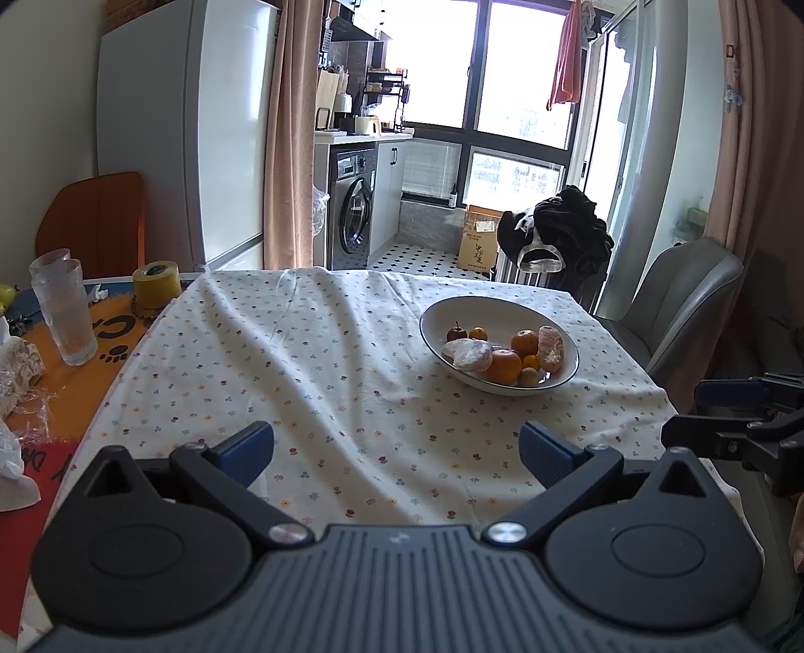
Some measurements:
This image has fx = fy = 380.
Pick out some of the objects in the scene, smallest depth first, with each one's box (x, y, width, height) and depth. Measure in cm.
orange fruit: [485, 350, 38, 35], 41.0 cm
orange fruit: [511, 330, 27, 28], 45.6 cm
yellow tape roll: [133, 261, 48, 50], 48.6 cm
white bowl: [420, 296, 159, 101], 52.9 cm
white refrigerator: [97, 0, 183, 271], 72.9 cm
brown chair: [35, 172, 110, 107], 83.9 cm
gray chair: [597, 239, 146, 173], 89.9 cm
black jacket: [497, 186, 117, 109], 123.2 cm
pink curtain: [264, 0, 60, 269], 134.1 cm
red towel: [547, 0, 35, 111], 161.3 cm
washing machine: [327, 143, 50, 127], 182.8 cm
cardboard box: [458, 205, 44, 68], 261.2 cm

